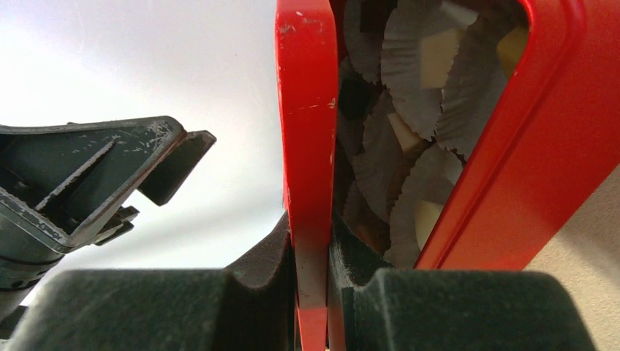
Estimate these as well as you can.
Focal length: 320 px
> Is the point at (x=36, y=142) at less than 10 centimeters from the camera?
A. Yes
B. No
B. No
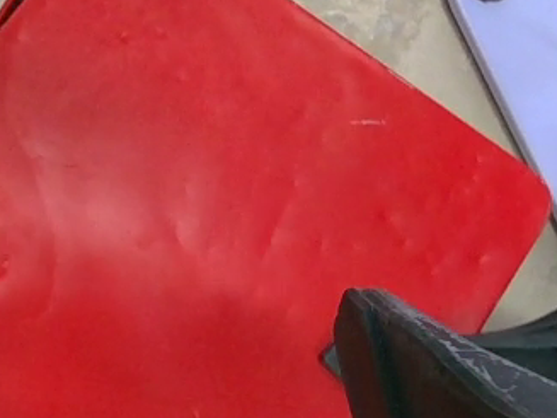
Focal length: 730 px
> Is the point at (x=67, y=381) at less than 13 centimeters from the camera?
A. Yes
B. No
B. No
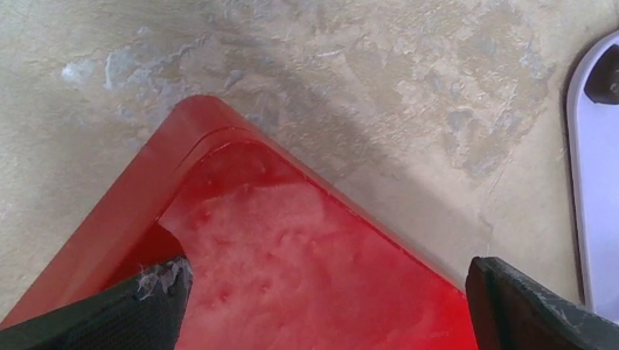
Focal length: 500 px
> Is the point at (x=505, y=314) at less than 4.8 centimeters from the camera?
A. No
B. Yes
A. No
